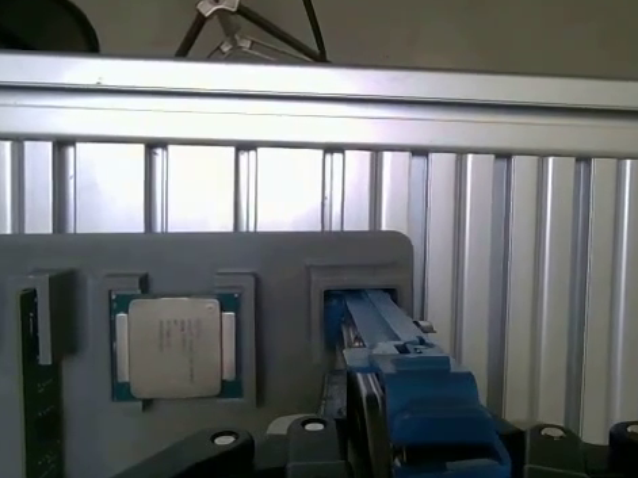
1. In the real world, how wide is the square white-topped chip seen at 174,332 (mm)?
Something like 38 millimetres.
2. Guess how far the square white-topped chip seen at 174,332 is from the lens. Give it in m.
Estimated at 0.221 metres.
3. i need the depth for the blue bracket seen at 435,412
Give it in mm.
Roughly 112 millimetres from the viewpoint.
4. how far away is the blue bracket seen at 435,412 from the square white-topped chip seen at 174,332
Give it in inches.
Looks like 5.5 inches.
